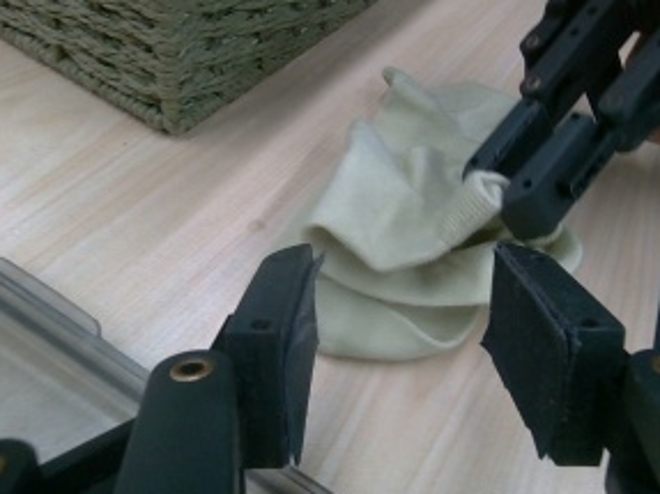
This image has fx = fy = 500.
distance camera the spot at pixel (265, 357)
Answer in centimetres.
Approximately 7 cm.
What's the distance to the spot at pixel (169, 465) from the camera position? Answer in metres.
I'd estimate 0.05 m.
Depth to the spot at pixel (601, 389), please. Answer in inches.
Maybe 3 in.
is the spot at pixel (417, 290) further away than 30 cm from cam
No.
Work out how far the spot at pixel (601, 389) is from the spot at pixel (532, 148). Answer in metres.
About 0.12 m, straight-line.
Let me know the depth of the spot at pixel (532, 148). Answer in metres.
Depth: 0.17 m.
